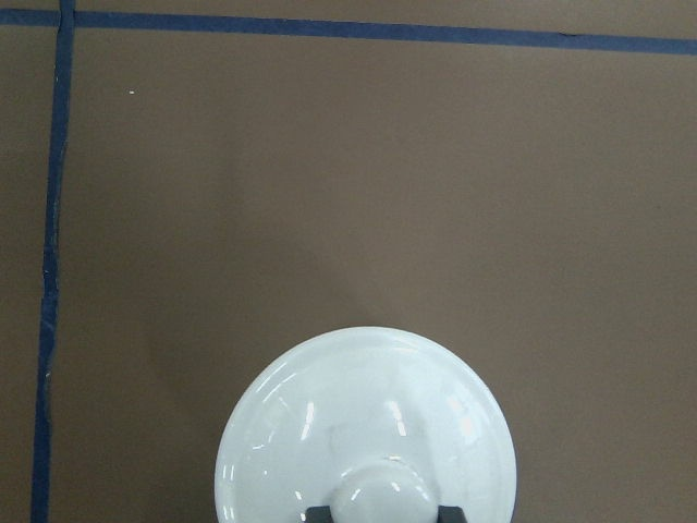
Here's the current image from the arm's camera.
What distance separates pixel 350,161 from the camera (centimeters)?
30
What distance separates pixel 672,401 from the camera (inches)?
12
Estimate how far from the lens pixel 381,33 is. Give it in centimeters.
30
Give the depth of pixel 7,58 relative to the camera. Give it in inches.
12
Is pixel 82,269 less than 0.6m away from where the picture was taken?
Yes
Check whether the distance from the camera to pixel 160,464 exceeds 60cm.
No
